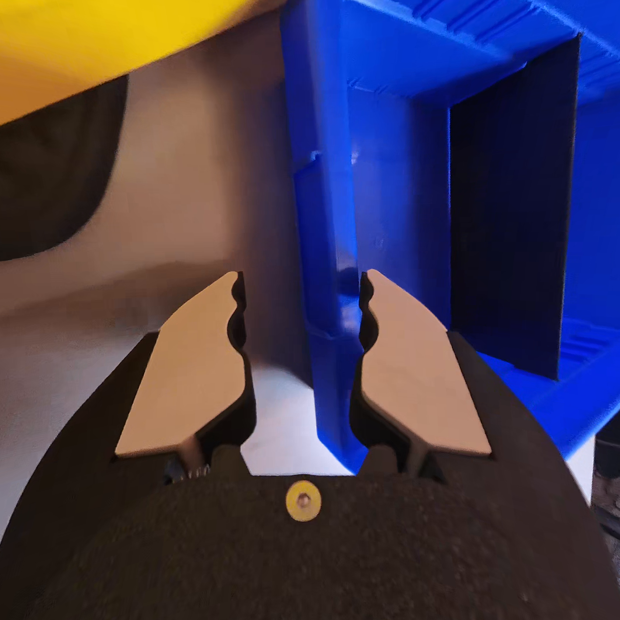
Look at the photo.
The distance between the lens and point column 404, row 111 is 190 mm.
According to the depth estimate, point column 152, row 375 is 78 mm from the camera.
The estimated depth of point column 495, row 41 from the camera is 147 mm.
